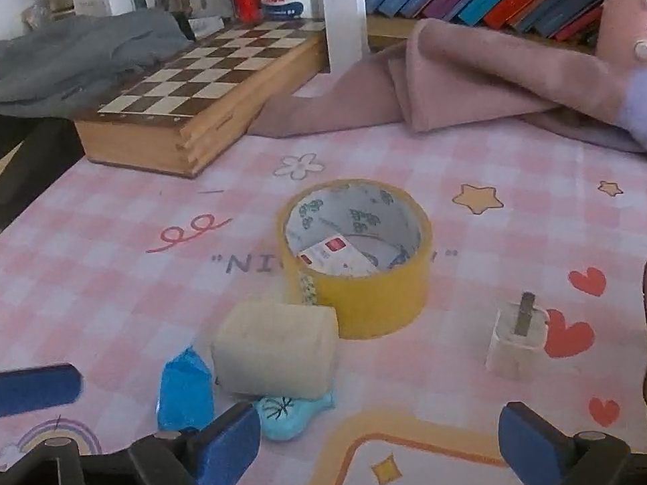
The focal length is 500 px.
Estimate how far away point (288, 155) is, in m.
0.402
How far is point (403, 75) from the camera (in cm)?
42.6
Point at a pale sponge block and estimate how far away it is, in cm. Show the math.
Position in the image: (276, 350)
Edge pixels: (209, 344), (338, 352)
Size in the image = sqrt((338 - 209)^2 + (352 - 344)^2) = 129 px
True size ≈ 6.2 cm
Depth = focal length * true size / size in the image = 500 * 6.2 / 129 = 24.0 cm
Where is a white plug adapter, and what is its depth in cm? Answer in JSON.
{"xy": [517, 346], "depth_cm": 23.1}
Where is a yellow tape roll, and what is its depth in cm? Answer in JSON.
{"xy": [354, 255], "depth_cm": 29.4}
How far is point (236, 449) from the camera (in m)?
0.116
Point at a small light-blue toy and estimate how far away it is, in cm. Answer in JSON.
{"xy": [293, 414], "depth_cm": 22.8}
